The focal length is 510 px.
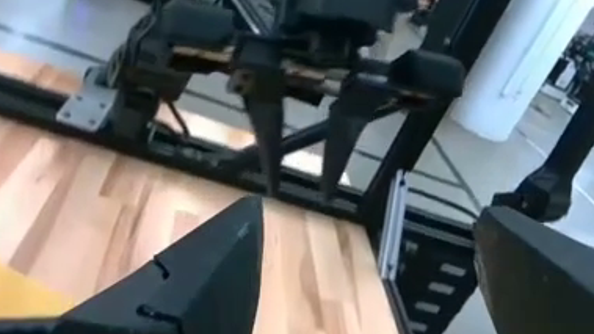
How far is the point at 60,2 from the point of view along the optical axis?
3.232 metres

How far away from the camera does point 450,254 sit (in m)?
0.793

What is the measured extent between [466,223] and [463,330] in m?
1.415

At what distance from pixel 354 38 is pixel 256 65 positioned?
0.198 feet

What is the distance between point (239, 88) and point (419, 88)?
0.110 m

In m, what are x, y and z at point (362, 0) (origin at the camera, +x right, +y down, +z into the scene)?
(0.034, -0.086, 0.256)

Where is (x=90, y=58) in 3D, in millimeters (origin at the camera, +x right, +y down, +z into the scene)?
(-1112, -586, 2774)

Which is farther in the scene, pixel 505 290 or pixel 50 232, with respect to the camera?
pixel 50 232

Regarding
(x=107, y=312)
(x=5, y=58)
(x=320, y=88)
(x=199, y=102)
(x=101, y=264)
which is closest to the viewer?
(x=107, y=312)

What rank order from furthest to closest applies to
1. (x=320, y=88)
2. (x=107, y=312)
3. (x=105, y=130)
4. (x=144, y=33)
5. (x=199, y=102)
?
(x=199, y=102) → (x=105, y=130) → (x=144, y=33) → (x=320, y=88) → (x=107, y=312)

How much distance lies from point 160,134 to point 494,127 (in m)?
4.075

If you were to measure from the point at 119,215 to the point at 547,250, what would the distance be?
1.779ft

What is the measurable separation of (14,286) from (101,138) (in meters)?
0.309

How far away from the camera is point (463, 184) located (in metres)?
3.419

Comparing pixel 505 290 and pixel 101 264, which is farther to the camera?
pixel 101 264

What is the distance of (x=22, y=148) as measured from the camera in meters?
0.595

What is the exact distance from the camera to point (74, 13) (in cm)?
318.5

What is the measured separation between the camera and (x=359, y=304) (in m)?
0.603

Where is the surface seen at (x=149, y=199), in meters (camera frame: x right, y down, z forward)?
(-0.172, 0.038, 0.613)

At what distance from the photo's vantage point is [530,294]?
82mm

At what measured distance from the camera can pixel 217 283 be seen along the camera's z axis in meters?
0.073

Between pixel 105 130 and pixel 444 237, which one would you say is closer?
pixel 105 130

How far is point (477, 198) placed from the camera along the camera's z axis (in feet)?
10.849
